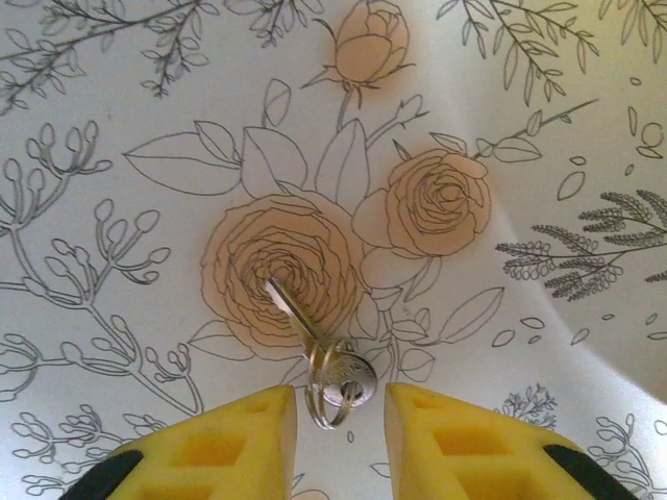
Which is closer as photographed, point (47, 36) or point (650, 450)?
point (47, 36)

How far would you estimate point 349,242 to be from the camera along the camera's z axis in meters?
0.10

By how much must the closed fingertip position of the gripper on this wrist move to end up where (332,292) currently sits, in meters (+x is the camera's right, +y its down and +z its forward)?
(-0.002, -0.025, 0.007)

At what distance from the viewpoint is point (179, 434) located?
6.9cm

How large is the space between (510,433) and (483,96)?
0.07m

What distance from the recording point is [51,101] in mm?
88

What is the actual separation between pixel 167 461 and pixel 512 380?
87 millimetres

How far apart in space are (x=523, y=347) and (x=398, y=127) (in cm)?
6.6

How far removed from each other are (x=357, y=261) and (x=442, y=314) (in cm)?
2.6

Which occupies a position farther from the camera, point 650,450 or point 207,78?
point 650,450

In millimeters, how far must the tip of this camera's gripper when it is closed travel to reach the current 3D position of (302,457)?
26

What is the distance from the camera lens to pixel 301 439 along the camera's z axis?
0.349 feet

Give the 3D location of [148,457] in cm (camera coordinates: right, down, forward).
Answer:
(-2.9, 3.2, 6.2)

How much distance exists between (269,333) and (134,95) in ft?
0.21

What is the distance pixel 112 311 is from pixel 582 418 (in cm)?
12.8

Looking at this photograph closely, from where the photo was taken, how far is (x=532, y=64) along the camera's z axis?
95 mm

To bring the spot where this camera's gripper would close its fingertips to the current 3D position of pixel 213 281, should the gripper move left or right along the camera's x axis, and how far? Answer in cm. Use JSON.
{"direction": "left", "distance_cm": 3.1}

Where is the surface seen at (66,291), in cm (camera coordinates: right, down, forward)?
(-6.4, 1.0, 9.5)

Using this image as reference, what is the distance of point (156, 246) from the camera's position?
0.10m

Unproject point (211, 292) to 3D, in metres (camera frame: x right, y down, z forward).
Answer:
(-0.030, 0.010, 0.098)

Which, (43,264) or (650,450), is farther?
(650,450)

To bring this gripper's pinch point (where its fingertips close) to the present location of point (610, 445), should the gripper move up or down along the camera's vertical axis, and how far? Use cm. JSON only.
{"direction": "down", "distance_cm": 2.0}

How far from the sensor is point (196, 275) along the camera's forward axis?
97 mm

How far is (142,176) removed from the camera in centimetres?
9.2

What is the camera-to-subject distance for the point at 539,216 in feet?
0.33
